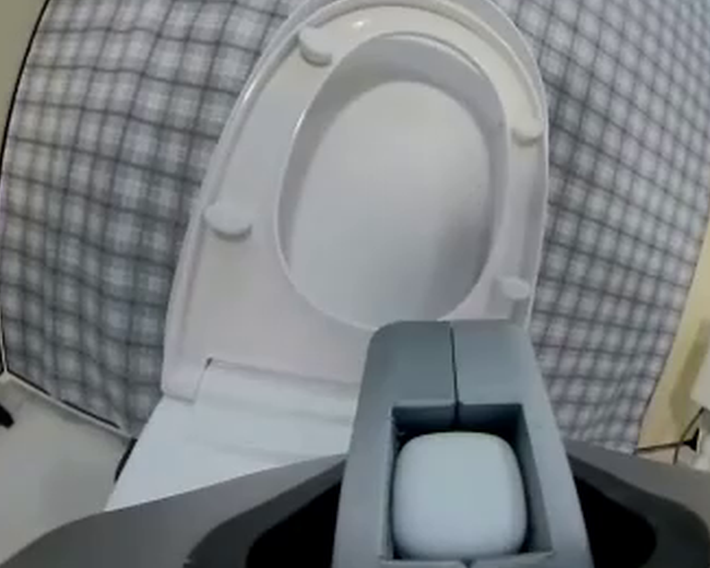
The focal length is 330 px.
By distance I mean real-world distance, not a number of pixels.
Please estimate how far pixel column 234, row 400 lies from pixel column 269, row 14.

~60.8 cm

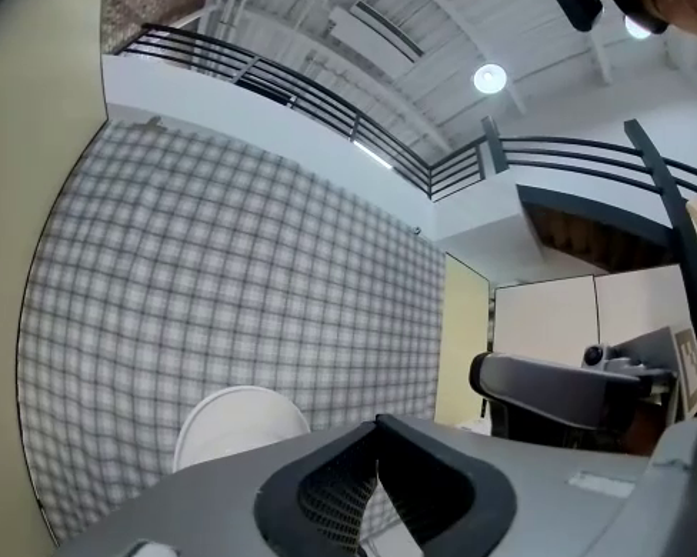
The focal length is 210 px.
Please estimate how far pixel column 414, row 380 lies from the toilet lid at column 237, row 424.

~88.4 cm

